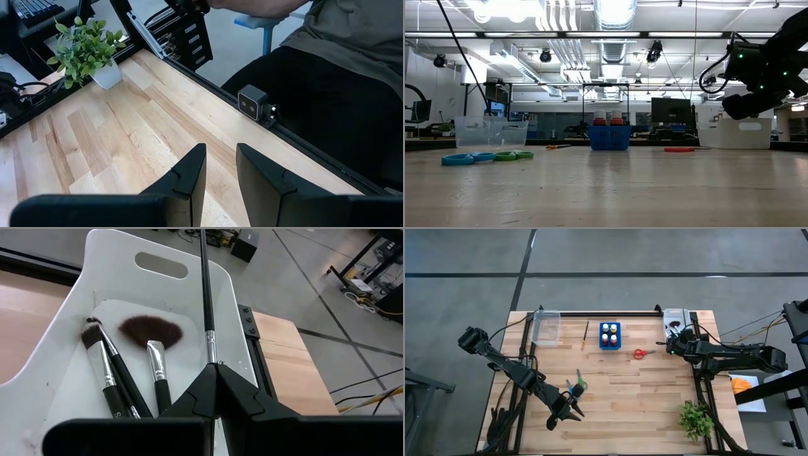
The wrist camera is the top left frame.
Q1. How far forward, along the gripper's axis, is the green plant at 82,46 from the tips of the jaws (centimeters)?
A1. 35.3

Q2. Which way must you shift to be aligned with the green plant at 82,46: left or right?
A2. left

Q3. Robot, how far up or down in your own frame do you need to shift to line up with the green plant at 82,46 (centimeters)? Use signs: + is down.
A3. -4.6

